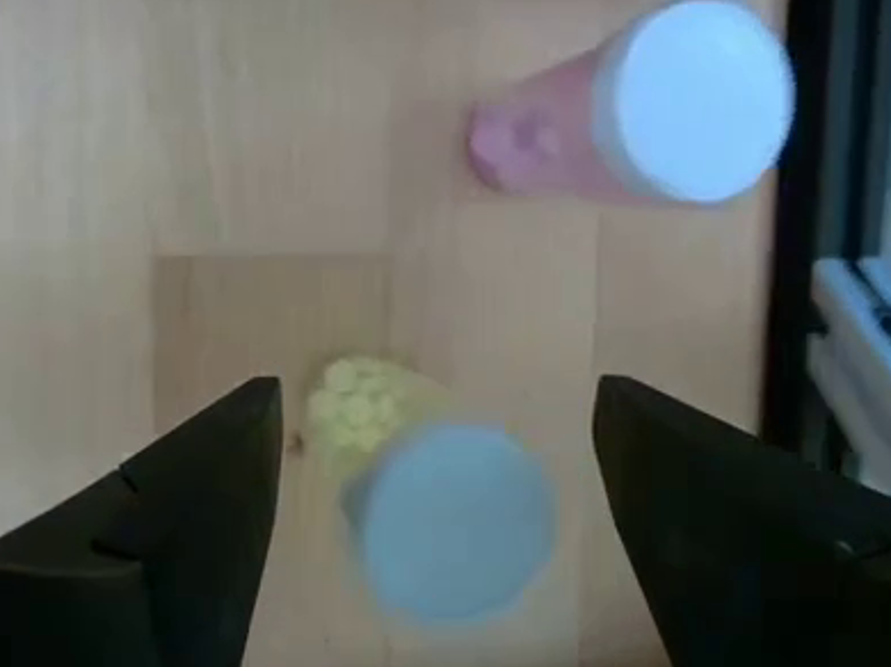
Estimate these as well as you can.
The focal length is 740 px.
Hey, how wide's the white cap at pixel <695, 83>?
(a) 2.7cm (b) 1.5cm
(a) 2.7cm

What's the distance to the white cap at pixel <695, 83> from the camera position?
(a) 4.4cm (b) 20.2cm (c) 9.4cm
(c) 9.4cm

